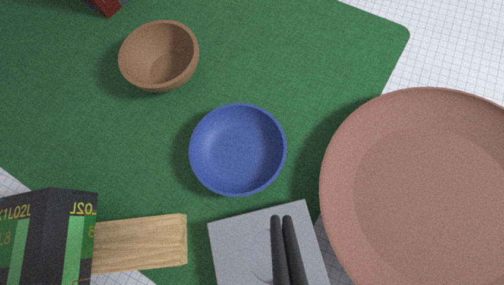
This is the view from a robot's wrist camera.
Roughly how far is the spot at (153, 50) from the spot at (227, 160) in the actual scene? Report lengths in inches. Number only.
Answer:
6.1
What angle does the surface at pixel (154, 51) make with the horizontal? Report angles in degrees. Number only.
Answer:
50
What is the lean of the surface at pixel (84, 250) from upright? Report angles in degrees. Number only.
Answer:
17
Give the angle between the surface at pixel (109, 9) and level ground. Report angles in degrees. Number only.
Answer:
90
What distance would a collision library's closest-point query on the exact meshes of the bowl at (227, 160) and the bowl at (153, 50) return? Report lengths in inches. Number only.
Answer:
1.7
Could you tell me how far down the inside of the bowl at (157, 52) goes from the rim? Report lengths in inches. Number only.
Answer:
1.2
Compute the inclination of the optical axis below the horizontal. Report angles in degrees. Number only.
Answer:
71
